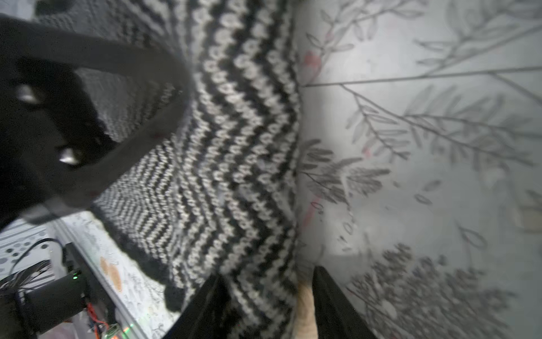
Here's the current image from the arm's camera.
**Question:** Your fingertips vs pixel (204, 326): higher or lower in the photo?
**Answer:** higher

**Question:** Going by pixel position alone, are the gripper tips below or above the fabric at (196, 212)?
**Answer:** below

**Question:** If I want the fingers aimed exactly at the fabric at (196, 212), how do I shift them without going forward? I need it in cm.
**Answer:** left by 3.4 cm, up by 3.2 cm

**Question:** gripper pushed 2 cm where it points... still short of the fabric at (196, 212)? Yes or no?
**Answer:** no

